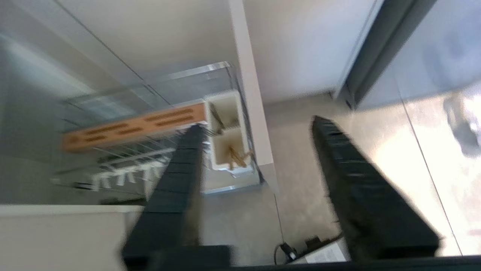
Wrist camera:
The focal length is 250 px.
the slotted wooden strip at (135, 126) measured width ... 5.1 centimetres
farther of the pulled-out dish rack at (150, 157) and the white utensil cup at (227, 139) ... The pulled-out dish rack
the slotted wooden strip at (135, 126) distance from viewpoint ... 54.4 centimetres
